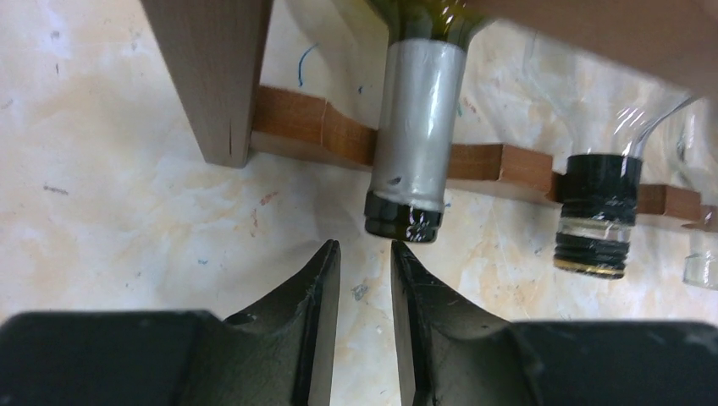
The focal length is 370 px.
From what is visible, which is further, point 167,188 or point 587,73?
point 587,73

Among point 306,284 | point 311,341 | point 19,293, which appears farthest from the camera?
point 19,293

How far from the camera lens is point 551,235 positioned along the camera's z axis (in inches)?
7.83

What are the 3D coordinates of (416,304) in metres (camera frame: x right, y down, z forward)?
(0.012, 0.024, 0.085)

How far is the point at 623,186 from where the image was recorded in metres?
0.152

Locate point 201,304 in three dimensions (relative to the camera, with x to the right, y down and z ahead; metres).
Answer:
(-0.063, 0.039, 0.140)

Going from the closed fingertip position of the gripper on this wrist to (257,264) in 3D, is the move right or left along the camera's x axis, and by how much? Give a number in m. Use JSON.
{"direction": "left", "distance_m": 0.043}

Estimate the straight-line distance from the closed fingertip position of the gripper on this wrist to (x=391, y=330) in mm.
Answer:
43

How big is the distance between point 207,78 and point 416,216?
3.13 inches

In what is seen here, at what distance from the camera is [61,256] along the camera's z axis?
0.127 m

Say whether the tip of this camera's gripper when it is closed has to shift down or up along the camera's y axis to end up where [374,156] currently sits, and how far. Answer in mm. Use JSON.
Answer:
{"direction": "up", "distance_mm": 36}

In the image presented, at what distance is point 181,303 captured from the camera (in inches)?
5.43

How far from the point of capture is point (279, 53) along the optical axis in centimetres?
15.7

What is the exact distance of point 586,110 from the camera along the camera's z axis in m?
0.174

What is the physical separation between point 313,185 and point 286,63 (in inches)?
2.14

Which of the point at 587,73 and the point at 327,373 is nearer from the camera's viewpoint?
the point at 327,373

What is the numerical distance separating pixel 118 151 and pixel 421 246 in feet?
0.427

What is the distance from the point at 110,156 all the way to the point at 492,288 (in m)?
0.176

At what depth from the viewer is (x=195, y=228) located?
0.464 ft

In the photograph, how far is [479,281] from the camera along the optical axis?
0.596 ft

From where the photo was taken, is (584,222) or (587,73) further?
(587,73)

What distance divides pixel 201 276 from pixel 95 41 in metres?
0.096

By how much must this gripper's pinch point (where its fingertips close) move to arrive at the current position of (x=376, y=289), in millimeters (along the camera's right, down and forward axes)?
(5, 19, 14)

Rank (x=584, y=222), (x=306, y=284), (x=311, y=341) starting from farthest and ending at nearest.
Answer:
(x=584, y=222), (x=306, y=284), (x=311, y=341)

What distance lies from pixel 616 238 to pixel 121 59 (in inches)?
8.28

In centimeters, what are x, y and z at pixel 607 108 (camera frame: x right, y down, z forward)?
(11.2, -4.3, 16.7)

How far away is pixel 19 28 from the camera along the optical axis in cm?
12.8
